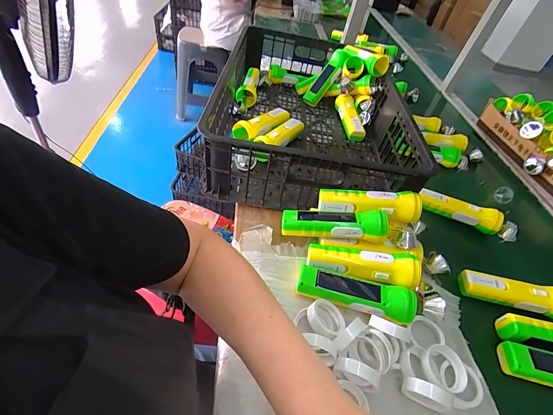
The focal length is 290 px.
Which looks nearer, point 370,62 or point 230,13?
point 370,62

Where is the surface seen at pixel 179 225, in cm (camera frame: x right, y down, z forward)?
(-10.1, 1.9, 30.5)

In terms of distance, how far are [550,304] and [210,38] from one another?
1.293 meters

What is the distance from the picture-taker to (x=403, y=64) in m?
0.905

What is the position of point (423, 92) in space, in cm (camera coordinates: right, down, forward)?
(45.5, -35.7, 90.5)

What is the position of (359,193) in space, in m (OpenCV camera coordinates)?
(0.132, -0.022, 0.463)

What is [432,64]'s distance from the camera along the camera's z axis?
3.084 ft

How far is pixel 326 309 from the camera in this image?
407 millimetres

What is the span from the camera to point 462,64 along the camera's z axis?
919 mm

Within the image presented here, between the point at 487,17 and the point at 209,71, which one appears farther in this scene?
the point at 209,71

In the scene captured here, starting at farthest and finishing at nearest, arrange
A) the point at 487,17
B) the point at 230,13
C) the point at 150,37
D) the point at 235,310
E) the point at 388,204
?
the point at 150,37 > the point at 230,13 > the point at 487,17 > the point at 388,204 > the point at 235,310

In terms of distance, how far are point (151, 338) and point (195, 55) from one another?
1291mm

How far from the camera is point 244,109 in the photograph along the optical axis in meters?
0.663

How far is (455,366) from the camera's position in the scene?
1.159ft

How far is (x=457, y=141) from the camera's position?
67.1 cm

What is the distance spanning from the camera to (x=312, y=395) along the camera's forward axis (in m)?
0.210

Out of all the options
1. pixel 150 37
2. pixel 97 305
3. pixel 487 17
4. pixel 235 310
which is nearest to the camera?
pixel 97 305

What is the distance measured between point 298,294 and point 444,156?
1.520 ft

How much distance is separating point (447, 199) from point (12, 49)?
0.943 metres

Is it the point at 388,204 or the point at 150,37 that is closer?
the point at 388,204

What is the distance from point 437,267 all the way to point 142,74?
6.447 ft

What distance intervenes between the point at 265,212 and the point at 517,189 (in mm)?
608

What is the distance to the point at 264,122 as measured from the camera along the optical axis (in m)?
0.623
